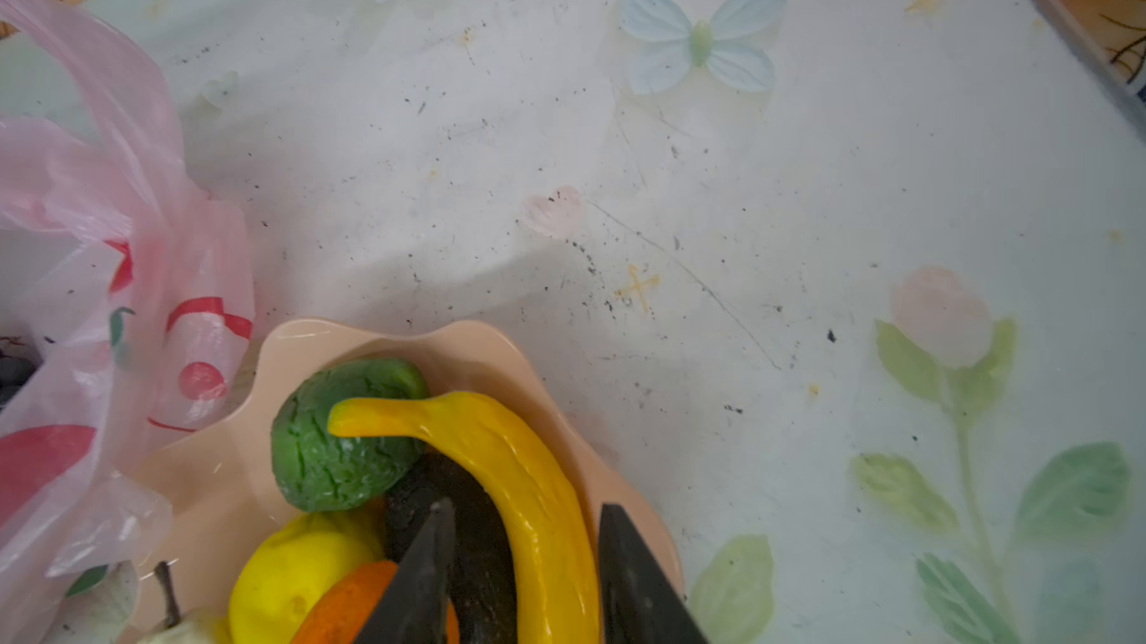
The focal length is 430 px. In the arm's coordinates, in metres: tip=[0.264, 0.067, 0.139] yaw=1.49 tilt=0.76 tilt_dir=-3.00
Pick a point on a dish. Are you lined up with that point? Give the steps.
Dish: at (212, 477)
Spot straight below the gripper: (556, 487)
Error right in the image ≈ -0.172 m
Error up in the image ≈ -0.003 m
Image right, in the arm's axes = (cos(yaw), sin(yaw)) = (cos(1.49), sin(1.49)) = (0.081, 0.997)
Image up, in the arm's axes = (-sin(yaw), cos(yaw)) = (-0.997, 0.081)
Move = error right · image right + error up · image up = -0.172 · (0.081, 0.997) + (-0.003) · (-0.997, 0.081) = (-0.011, -0.172) m
Target = tip + move = (0.264, 0.067) + (-0.011, -0.172) = (0.253, -0.105) m
Length of the move = √((-0.011)² + (-0.172)²) = 0.172 m
Lined up (within 0.02 m)? 0.172 ≥ 0.02, so no
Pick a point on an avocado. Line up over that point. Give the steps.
Avocado: at (338, 442)
Spot straight below the gripper: (556, 487)
Error right in the image ≈ -0.080 m
Error up in the image ≈ 0.015 m
Image right, in the arm's axes = (cos(yaw), sin(yaw)) = (cos(1.49), sin(1.49)) = (0.081, 0.997)
Image up, in the arm's axes = (-sin(yaw), cos(yaw)) = (-0.997, 0.081)
Move = error right · image right + error up · image up = -0.080 · (0.081, 0.997) + 0.015 · (-0.997, 0.081) = (-0.021, -0.079) m
Target = tip + move = (0.264, 0.067) + (-0.021, -0.079) = (0.243, -0.012) m
Length of the move = √((-0.021)² + (-0.079)²) = 0.082 m
Already lined up (within 0.02 m)? 0.082 ≥ 0.02, so no
